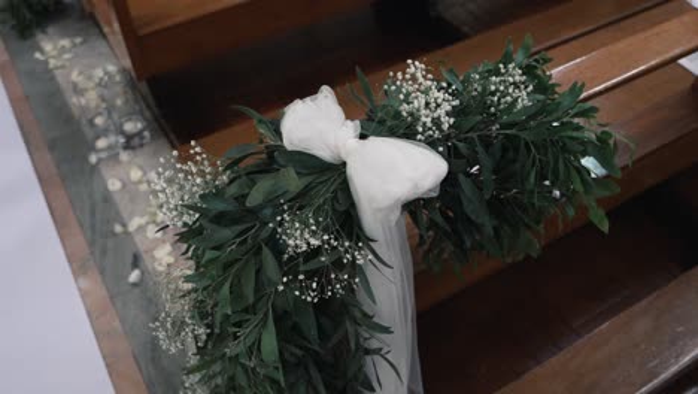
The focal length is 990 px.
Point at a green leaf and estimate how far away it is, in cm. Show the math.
Position in the image: (475, 203)
Endpoints: (460, 173), (489, 233)
Apparent size = sqrt((489 - 460)^2 + (233 - 173)^2) = 67 px
Real size: about 10.3 cm
Distance = focal length * real size / apparent size = 990 * 10.3 / 67 = 152.2 cm
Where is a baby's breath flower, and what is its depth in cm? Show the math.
Position in the image: (327, 245)
Endpoints: (284, 206), (343, 293)
Apparent size = sqrt((343 - 284)^2 + (293 - 206)^2) = 105 px
Real size: about 15.7 cm
Distance = focal length * real size / apparent size = 990 * 15.7 / 105 = 148.0 cm
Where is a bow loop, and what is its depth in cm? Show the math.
Position in the image: (363, 158)
Endpoints: (287, 109), (434, 194)
Apparent size = sqrt((434 - 287)^2 + (194 - 109)^2) = 170 px
Real size: about 24.7 cm
Distance = focal length * real size / apparent size = 990 * 24.7 / 170 = 143.8 cm
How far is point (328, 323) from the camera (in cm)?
159.7
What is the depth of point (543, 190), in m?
1.60
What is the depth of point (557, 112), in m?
1.57
